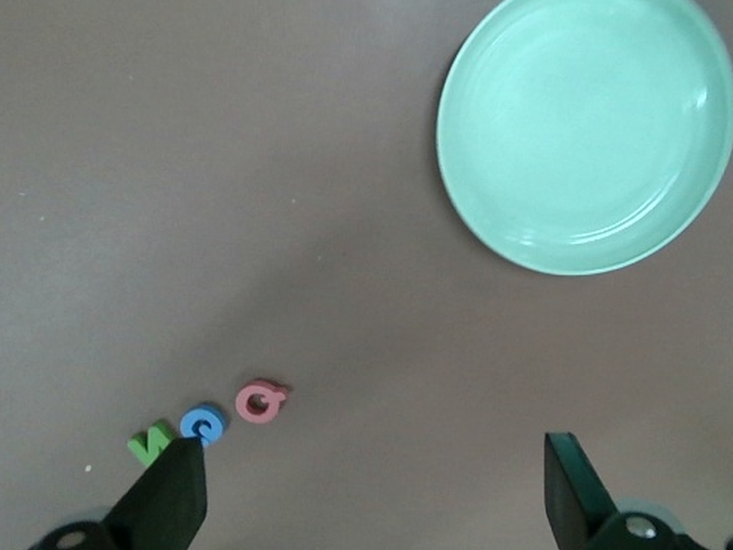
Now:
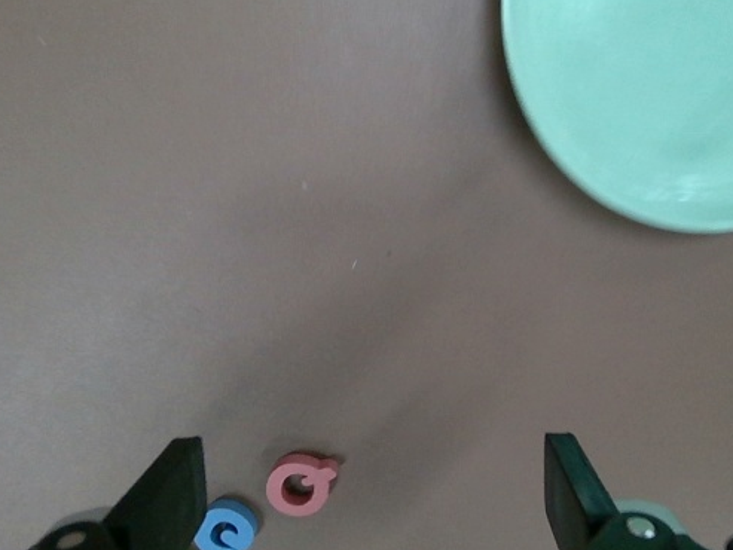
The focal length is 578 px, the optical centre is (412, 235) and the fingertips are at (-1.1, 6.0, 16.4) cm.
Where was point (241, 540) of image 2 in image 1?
[213, 433]
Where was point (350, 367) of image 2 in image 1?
[305, 326]
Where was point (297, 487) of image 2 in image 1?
[257, 402]
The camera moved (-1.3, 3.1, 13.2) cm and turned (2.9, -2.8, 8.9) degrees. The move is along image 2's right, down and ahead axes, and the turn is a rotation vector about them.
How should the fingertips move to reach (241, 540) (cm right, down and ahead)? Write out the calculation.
Match in image 1: (213, 433)
Lens distortion: small
Without the rotation = (213, 433) rotated by (-2.9, 2.8, -8.9) degrees = (276, 490)
Disparity in y = 490 − 540 = -50 px
Pixels from centre = 490 − 235 = 255 px
Depth = (focal length × move down − pixels from centre × move ahead) / disparity = (578 × 3.1 − 255 × 13.2) / (-50) = (1791.8 − 3366) / (-50) = -1574.2 / (-50) = 31.5 cm
Right of the camera ≈ -9.4 cm
Down from the camera ≈ 16.8 cm
From the fingertips = (right, down, depth) − fingertips = (-9.4, 16.8, 31.5) − (-1.1, 6.0, 16.4) = (-8.3, 10.8, 15.1) cm
Between the fingers? no
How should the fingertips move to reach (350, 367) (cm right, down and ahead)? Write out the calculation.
Match in image 1: (305, 326)
Lens distortion: small
Without the rotation = (305, 326) rotated by (-2.9, 2.8, -8.9) degrees = (351, 369)
Disparity in y = 369 − 367 = 2 px, too small to triangulate
Estimated depth ≈ 29.6 cm
Right of the camera = (x − centre x) × depth / focal length = (350 − 412) × 29.6 / 578 = -3.2 cm
Down from the camera = (y − centre y) × depth / focal length = (367 − 235) × 29.6 / 578 = 6.8 cm
From the fingertips = (right, down, depth) − fingertips = (-3.2, 6.8, 29.6) − (-1.1, 6.0, 16.4) = (-2.1, 0.8, 13.2) cm
Between the fingers? no
